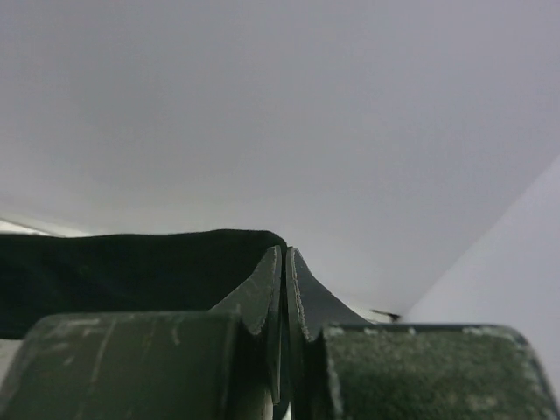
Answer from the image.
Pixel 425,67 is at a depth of 374mm.
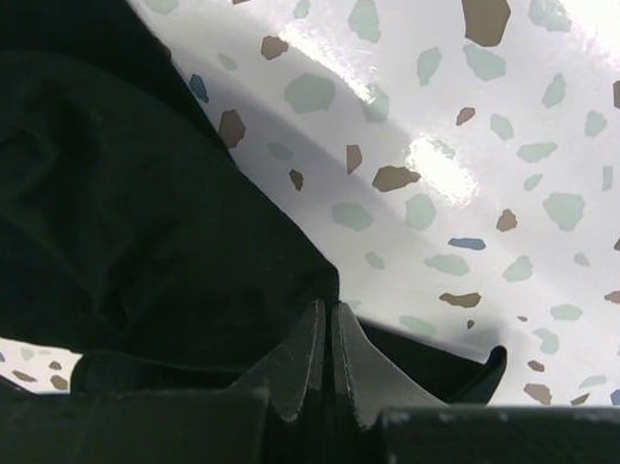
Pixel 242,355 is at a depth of 256mm.
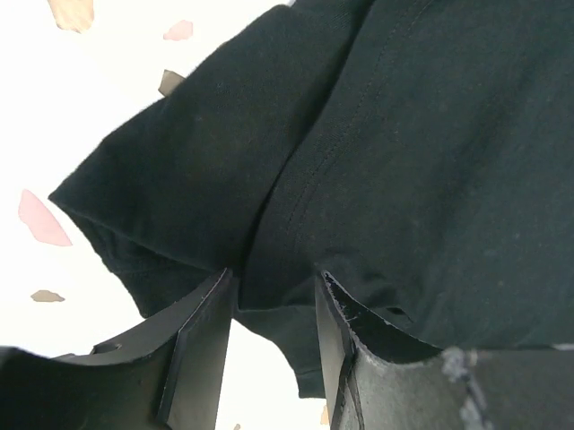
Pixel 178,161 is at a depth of 136mm.
